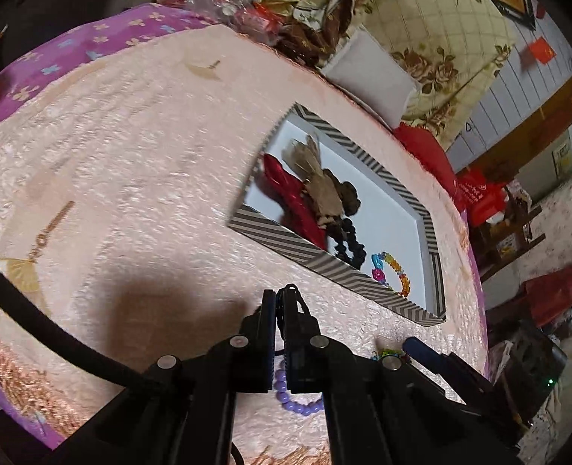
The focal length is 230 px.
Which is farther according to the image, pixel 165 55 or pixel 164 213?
pixel 165 55

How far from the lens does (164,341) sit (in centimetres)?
12.9

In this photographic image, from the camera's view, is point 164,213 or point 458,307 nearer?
point 164,213

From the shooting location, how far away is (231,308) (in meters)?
0.166

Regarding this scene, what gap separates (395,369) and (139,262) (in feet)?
0.549

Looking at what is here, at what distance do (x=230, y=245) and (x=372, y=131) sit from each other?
537 mm

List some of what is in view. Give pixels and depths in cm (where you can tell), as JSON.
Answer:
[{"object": "multicolour bead bracelet", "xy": [392, 268]}, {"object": "grey chevron-edged box", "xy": [280, 243], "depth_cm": 19.8}, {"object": "gold fan-shaped earring", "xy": [35, 255]}, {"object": "purple bracelet", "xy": [299, 402]}]

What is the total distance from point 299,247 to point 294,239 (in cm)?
1.1

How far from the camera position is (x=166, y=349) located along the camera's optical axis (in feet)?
0.417

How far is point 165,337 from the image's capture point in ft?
0.428

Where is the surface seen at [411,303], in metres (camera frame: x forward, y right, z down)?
(0.232, 0.145, 0.081)

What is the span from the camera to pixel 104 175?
152 millimetres

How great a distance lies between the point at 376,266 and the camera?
28.0cm

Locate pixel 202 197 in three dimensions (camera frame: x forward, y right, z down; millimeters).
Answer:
(197, -75, -32)

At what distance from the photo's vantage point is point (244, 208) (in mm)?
172

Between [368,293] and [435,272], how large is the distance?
7.46 inches

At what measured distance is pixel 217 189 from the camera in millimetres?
210
